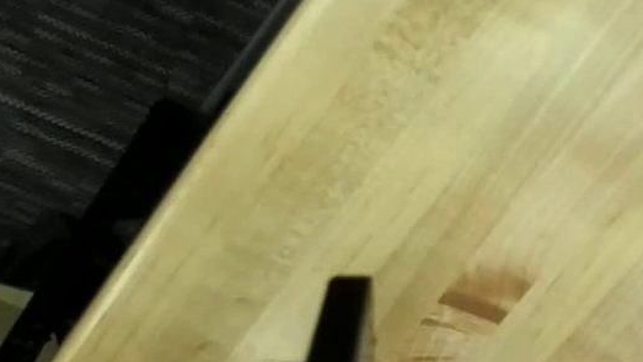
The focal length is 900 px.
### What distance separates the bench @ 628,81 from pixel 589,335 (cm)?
Looks like 10.5 centimeters.

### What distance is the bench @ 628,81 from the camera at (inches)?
The depth is 12.3 inches.

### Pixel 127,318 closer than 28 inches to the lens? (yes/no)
Yes

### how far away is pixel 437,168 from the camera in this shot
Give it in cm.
Around 33.0 centimeters.

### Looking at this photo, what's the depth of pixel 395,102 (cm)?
That's 32.4 centimeters.

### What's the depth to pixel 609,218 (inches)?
Maybe 13.1 inches.

